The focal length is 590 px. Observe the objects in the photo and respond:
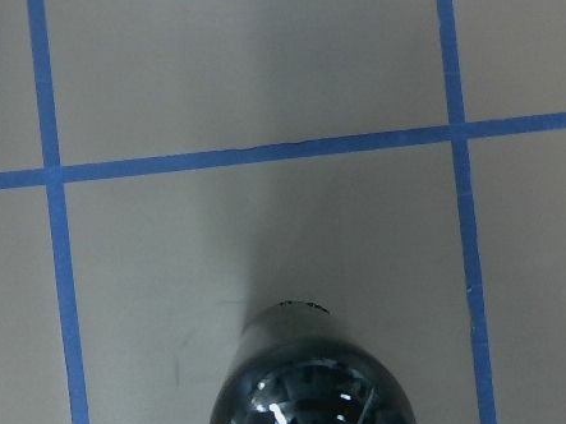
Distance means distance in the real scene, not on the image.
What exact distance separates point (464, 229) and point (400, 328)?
0.071 metres

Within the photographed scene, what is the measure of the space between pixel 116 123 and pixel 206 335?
0.136 m

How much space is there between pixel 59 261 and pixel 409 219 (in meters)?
0.208

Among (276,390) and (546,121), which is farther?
(546,121)

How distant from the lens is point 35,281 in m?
0.345

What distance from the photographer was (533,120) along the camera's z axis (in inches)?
14.05

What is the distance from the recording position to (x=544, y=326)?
35.4 cm

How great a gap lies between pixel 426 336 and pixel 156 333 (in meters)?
0.161

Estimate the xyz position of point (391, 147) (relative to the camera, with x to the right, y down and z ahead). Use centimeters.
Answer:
(6.5, -3.8, 35.4)

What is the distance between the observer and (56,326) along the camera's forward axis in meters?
0.345

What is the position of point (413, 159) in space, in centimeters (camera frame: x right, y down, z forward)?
(7.8, -3.2, 35.4)

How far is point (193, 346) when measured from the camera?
34.7 centimetres

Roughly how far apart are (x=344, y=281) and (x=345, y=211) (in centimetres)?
4.2

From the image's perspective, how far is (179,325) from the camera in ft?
1.140

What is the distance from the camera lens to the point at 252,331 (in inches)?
12.31

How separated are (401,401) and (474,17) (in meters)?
0.252

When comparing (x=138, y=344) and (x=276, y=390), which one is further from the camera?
(x=138, y=344)

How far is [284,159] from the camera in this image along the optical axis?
352 mm

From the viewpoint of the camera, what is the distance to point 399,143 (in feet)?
1.162

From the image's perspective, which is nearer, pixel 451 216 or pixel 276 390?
pixel 276 390

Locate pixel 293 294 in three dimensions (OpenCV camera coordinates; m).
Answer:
(0.006, 0.049, 0.350)
